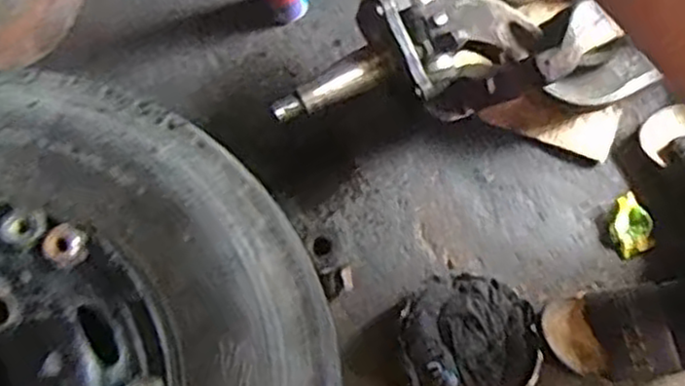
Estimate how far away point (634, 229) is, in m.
0.929
